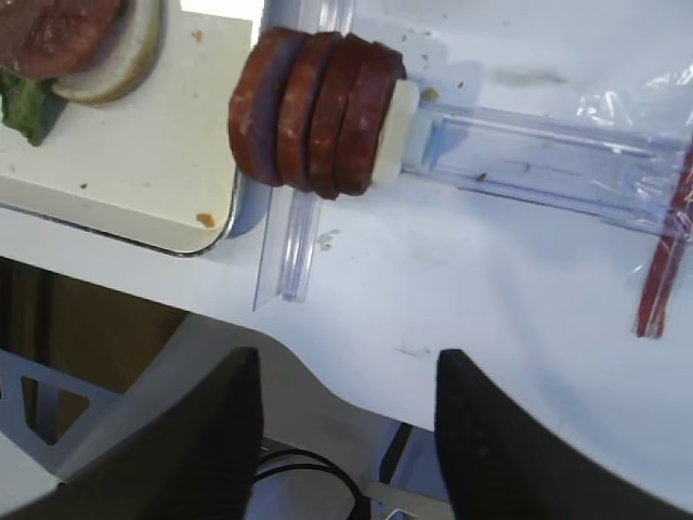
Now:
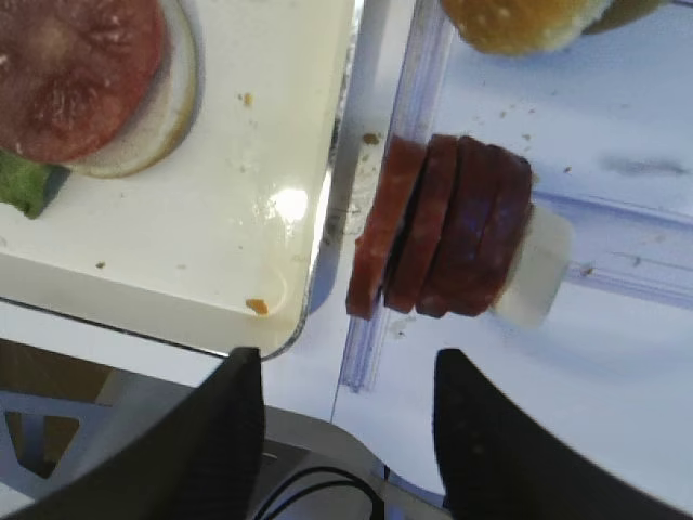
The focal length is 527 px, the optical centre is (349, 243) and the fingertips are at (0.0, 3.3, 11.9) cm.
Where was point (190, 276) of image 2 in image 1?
[153, 194]
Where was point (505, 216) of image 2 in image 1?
[368, 84]
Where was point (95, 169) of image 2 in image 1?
[78, 93]
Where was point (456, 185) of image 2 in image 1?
[328, 62]
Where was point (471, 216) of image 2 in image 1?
[338, 83]
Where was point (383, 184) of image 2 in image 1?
[259, 47]
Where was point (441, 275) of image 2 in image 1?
[315, 137]
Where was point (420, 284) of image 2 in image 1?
[299, 147]
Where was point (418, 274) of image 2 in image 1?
[293, 134]
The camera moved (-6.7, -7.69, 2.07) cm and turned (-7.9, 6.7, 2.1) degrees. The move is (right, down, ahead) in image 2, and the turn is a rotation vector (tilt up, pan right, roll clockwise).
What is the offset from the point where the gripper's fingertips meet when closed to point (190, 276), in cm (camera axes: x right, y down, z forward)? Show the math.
Match in image 1: (153, 194)
Lens distortion: small
With the camera's turn undone = (153, 194) rotated by (7.9, -6.7, -2.1) degrees = (71, 124)
Disparity in y = 124 − 276 = -152 px
Pixels from centre = 124 − 243 = -119 px
Depth = (focal length × move down − pixels from centre × move ahead) / disparity = (527 × (-7.69) − (-119) × 2.07) / (-152) = (-4052.63 − (-246.33)) / (-152) = -3806.3 / (-152) = 25.0 cm
Right of the camera = (x − centre x) × depth / focal length = (190 − 349) × 25.0 / 527 = -7.5 cm
Down from the camera = (y − centre y) × depth / focal length = (276 − 243) × 25.0 / 527 = 1.6 cm
From the fingertips = (right, down, depth) − fingertips = (-7.5, 1.6, 25.0) − (0.0, 3.3, 11.9) = (-7.5, -1.7, 13.1) cm
Between the fingers? no
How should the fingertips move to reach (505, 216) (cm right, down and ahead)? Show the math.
Match in image 1: (368, 84)
Lens distortion: small
With the camera's turn undone = (368, 84) rotated by (7.9, -6.7, -2.1) degrees = (298, 0)
Disparity in y = 0 − 216 = -216 px
Pixels from centre = 0 − 243 = -243 px
Depth = (focal length × move down − pixels from centre × move ahead) / disparity = (527 × (-7.69) − (-243) × 2.07) / (-216) = (-4052.63 − (-503.01)) / (-216) = -3549.62 / (-216) = 16.4 cm
Right of the camera = (x − centre x) × depth / focal length = (505 − 349) × 16.4 / 527 = 4.9 cm
Down from the camera = (y − centre y) × depth / focal length = (216 − 243) × 16.4 / 527 = -0.8 cm
From the fingertips = (right, down, depth) − fingertips = (4.9, -0.8, 16.4) − (0.0, 3.3, 11.9) = (4.9, -4.1, 4.5) cm
Between the fingers? no
